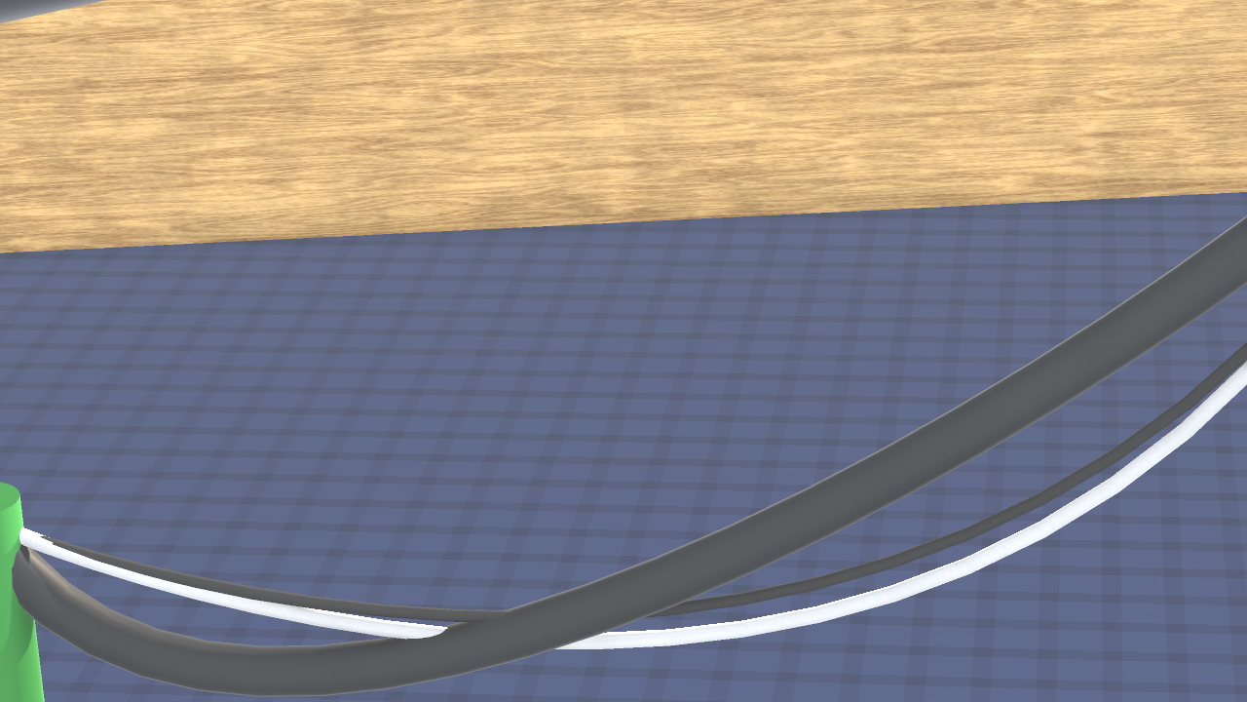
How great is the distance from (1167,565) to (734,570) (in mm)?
2272

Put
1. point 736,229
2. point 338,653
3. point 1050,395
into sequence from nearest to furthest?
1. point 1050,395
2. point 338,653
3. point 736,229

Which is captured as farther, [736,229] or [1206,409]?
[736,229]

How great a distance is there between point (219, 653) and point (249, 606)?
15 millimetres

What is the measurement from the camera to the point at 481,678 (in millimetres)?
2841

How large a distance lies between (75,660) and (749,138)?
126.9cm

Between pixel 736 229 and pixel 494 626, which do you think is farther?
pixel 736 229

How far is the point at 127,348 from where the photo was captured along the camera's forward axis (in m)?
3.59

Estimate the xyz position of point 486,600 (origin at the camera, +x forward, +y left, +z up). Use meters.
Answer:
(2.981, 0.125, -0.226)

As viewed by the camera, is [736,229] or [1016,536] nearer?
[1016,536]

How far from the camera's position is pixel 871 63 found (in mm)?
3838

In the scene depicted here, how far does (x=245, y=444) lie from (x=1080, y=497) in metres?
2.62

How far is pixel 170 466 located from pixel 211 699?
1.668 feet

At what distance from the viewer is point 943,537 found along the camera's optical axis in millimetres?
771

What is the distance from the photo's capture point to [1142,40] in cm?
383.9

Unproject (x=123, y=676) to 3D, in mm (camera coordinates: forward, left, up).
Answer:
(2870, 438, -285)

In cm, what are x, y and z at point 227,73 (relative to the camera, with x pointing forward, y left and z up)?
(381.3, 46.1, 32.3)

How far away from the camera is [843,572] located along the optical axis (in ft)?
2.55

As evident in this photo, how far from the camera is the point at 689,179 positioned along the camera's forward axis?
388.3cm

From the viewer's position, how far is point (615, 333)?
3.57 m

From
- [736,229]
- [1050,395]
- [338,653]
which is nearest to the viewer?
[1050,395]

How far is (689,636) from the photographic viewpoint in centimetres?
78.6

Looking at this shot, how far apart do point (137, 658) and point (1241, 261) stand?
0.924ft
